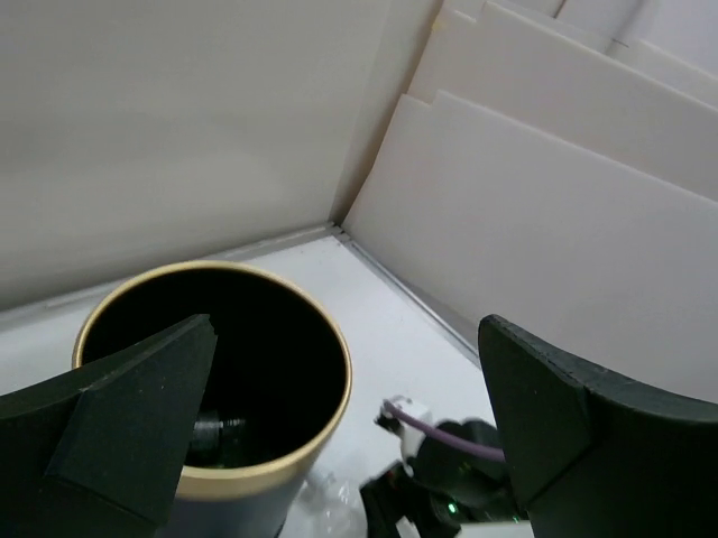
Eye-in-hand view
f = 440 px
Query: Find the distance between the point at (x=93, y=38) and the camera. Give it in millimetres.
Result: 485 millimetres
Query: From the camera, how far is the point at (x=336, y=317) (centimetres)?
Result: 82.3 centimetres
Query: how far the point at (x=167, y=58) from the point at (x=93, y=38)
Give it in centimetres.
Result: 8.8 centimetres
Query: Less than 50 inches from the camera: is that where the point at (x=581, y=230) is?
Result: yes
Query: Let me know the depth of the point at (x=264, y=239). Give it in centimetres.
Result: 93.1 centimetres
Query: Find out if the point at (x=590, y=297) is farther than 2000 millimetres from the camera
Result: no
